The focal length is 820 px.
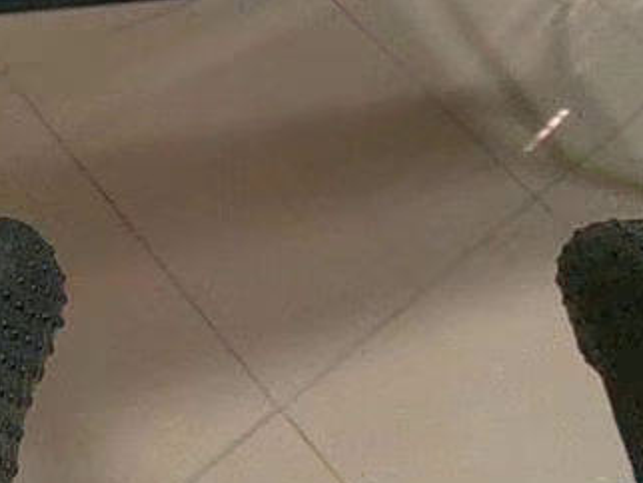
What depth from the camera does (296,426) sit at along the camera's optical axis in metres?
0.88

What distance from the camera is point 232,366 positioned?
0.88 meters

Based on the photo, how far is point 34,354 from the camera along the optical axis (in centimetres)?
8.9

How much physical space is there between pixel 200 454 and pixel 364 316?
10.31 inches

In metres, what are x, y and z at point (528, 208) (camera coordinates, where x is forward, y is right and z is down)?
(1.181, 0.290, -0.047)

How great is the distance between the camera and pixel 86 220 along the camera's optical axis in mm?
882

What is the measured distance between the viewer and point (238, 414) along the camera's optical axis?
0.85 meters

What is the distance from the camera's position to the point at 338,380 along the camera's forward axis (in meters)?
0.92

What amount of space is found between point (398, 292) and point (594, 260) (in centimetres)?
91.6

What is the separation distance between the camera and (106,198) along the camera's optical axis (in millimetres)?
905

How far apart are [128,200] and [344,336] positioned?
11.55 inches

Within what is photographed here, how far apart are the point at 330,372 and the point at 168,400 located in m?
0.19

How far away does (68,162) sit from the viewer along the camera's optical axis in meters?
0.91

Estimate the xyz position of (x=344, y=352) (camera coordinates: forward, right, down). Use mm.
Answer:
(941, 25, 126)

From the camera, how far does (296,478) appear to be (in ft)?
2.78

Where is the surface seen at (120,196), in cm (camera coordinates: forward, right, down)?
(91.4, -23.0, -5.1)
